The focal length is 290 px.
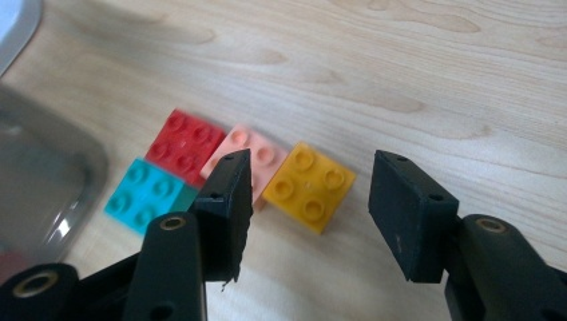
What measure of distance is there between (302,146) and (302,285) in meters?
0.066

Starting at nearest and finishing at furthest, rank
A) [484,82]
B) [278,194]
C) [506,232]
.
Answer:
[506,232] < [278,194] < [484,82]

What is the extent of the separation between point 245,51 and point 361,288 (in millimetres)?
149

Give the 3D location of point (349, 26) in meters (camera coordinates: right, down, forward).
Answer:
(0.041, -0.082, 0.176)

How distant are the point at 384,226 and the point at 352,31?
130 millimetres

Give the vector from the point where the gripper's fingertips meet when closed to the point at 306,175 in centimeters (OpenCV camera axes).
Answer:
(0.2, 0.1, 2.1)

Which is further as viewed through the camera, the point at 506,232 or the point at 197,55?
the point at 197,55

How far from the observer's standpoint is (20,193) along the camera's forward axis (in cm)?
17.3

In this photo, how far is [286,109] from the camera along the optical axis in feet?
0.545

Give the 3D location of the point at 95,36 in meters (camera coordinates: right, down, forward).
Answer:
(-0.132, -0.087, 0.204)

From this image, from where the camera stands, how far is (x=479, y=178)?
141 mm

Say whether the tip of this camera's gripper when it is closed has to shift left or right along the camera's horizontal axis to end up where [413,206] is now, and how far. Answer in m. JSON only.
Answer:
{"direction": "right", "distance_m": 0.025}

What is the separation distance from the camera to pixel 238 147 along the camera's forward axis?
0.141 metres

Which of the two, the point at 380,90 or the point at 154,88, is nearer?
the point at 380,90

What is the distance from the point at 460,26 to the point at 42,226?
0.874 feet

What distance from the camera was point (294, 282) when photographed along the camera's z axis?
0.139m

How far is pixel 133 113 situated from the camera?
181 millimetres

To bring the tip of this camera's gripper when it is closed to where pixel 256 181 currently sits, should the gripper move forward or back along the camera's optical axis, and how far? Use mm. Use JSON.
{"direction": "forward", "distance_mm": 24}

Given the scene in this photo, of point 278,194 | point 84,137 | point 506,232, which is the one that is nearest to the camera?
point 506,232

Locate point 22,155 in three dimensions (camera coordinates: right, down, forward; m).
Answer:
(-0.164, -0.003, 0.181)

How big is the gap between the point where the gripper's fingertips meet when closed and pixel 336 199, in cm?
2.5

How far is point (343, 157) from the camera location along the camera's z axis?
153 mm

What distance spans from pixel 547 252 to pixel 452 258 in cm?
9.7

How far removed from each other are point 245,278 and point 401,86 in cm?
13.1

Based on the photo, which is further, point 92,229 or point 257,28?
point 257,28

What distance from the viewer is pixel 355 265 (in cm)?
13.7

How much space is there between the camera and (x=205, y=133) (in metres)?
0.148
